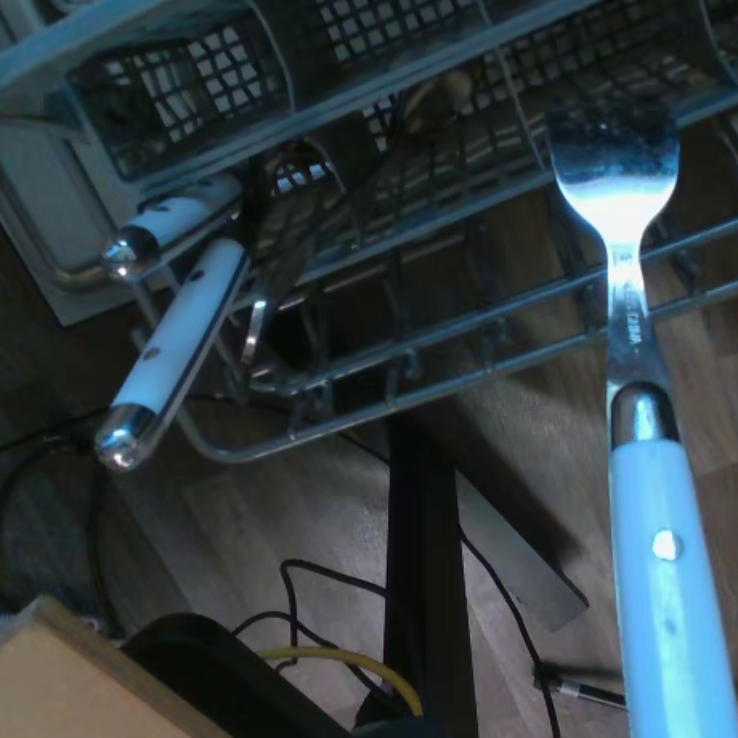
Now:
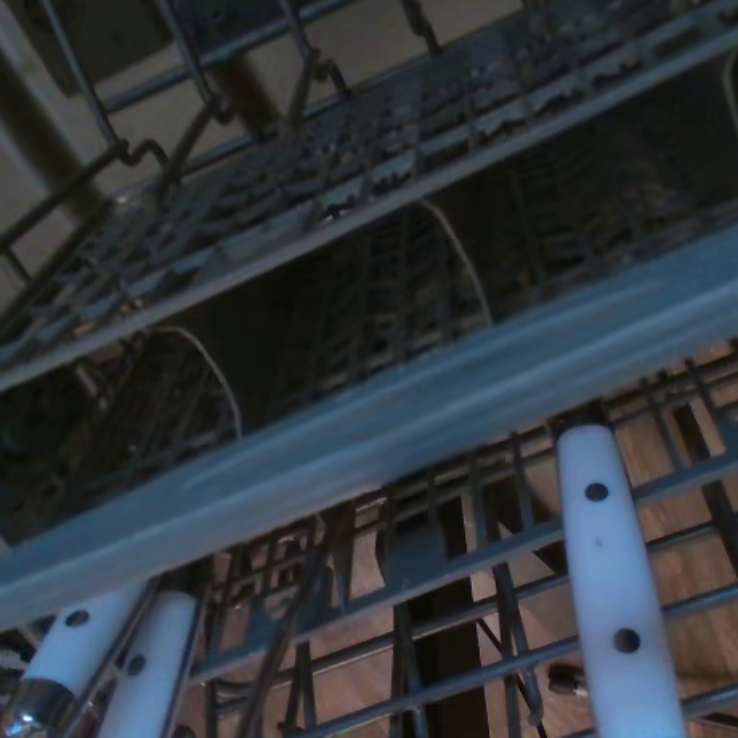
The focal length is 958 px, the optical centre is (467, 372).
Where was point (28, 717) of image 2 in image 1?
[123, 243]
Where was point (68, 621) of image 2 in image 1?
[156, 209]
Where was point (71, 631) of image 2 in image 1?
[158, 213]
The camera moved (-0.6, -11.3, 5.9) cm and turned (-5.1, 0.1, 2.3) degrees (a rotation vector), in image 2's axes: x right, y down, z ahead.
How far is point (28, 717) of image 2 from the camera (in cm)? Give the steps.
Match in image 1: (123, 243)
Lens distortion: small
Without the rotation = (123, 243) rotated by (5.1, -0.1, -2.3) degrees = (109, 169)
Shift in y = 169 - 717 = -548 px
Pixels from centre = 169 - 372 = -203 px
Depth = (focal length × move down - pixels from centre × move ahead) / shift = (958 × (-11.3) - (-203) × 5.9) / (-548) = (-10825.4 - (-1197.7)) / (-548) = -9627.7 / (-548) = 17.6 cm
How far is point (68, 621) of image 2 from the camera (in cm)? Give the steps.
Match in image 1: (156, 209)
Lens distortion: small
Without the rotation = (156, 209) rotated by (5.1, -0.1, -2.3) degrees = (140, 133)
Shift in y = 133 - 621 = -488 px
Pixels from centre = 133 - 372 = -239 px
Depth = (focal length × move down - pixels from centre × move ahead) / shift = (958 × (-11.3) - (-239) × 5.9) / (-488) = (-10825.4 - (-1410.1)) / (-488) = -9415.3 / (-488) = 19.3 cm
